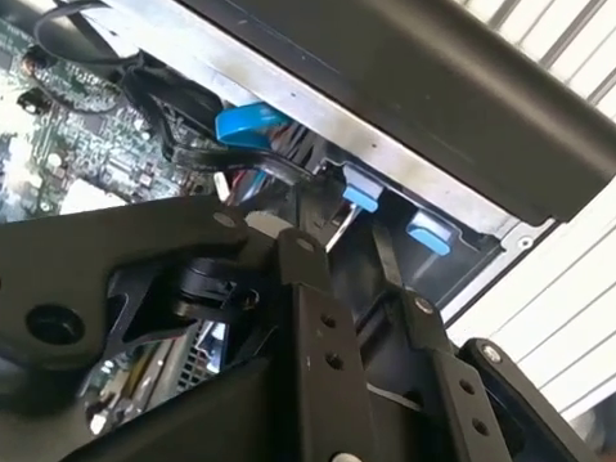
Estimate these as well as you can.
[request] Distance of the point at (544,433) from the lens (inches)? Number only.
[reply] 4.0
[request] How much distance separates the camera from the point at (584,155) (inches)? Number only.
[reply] 6.0
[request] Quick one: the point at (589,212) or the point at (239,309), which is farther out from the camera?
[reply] point at (589,212)
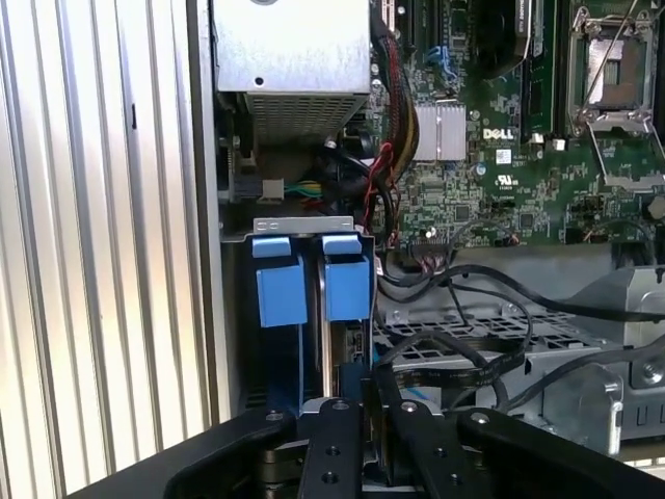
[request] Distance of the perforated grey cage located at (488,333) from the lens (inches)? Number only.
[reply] 12.3
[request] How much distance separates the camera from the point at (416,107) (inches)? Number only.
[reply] 12.3
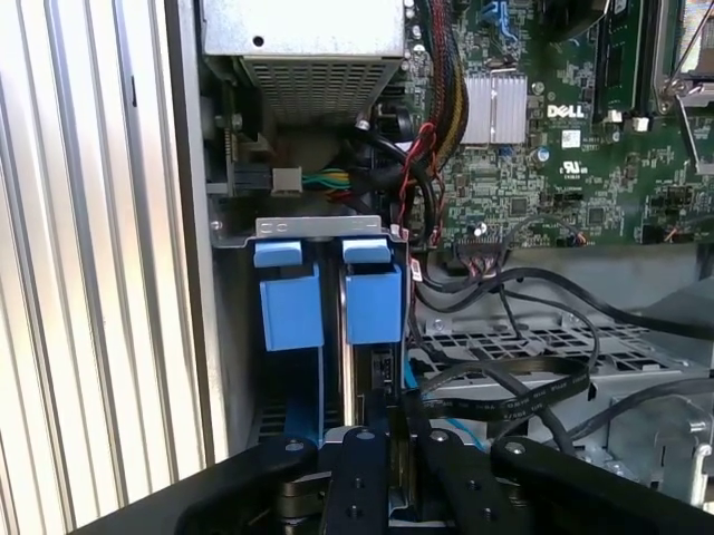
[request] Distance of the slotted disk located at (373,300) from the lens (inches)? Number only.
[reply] 6.4
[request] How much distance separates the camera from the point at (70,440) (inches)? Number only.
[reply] 12.2
